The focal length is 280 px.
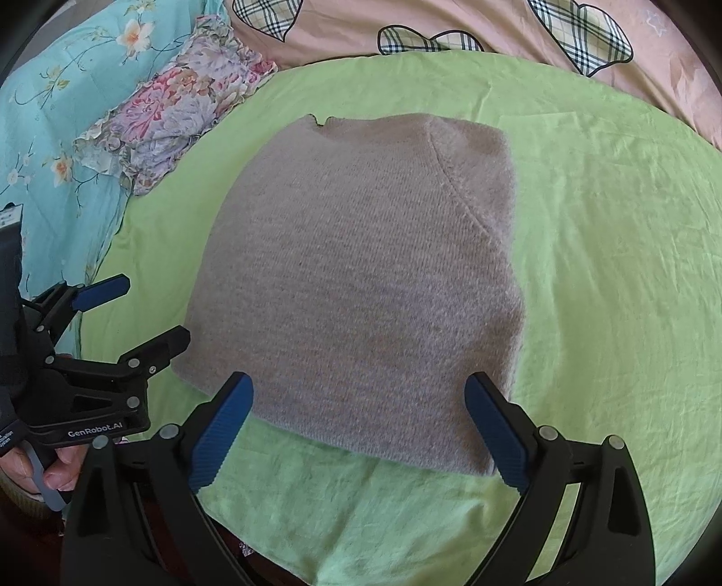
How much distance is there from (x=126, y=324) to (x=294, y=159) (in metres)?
0.27

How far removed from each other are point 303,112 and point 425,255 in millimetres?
350

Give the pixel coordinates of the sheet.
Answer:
[608,270]

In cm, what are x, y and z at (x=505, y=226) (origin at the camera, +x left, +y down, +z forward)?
(-8.8, -4.2, 14.5)

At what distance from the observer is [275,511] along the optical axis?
136 millimetres

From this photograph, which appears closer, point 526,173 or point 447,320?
point 447,320

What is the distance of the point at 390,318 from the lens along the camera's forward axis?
0.463 feet

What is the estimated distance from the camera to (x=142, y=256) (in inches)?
11.59

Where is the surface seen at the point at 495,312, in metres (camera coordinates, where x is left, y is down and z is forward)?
(-0.070, 0.008, 0.130)

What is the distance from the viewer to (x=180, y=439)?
0.204 ft

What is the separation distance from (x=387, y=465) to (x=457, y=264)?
0.389ft

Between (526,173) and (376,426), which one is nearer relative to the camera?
(376,426)

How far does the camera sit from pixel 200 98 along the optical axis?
1.313ft

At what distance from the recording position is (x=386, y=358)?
13.8 centimetres

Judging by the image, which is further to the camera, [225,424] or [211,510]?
[211,510]

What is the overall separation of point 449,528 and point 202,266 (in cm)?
24.5

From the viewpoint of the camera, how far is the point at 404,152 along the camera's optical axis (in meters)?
0.18

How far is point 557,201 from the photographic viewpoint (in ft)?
0.67
